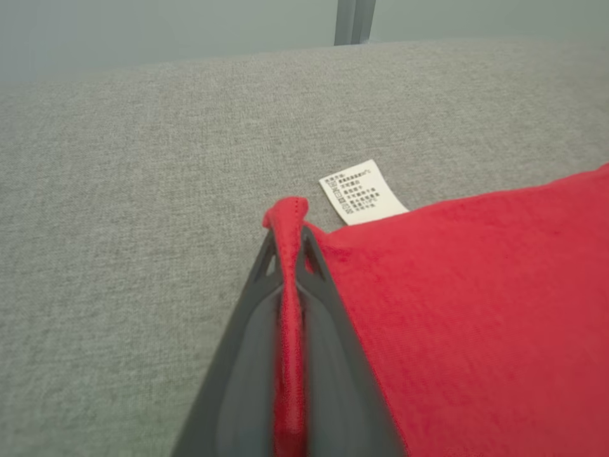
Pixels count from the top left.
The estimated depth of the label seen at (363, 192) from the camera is 131 mm.
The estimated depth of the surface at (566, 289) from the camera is 106 mm.
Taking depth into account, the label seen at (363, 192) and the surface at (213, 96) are 110 mm apart.
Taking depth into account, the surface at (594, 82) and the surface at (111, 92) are 301 mm apart.
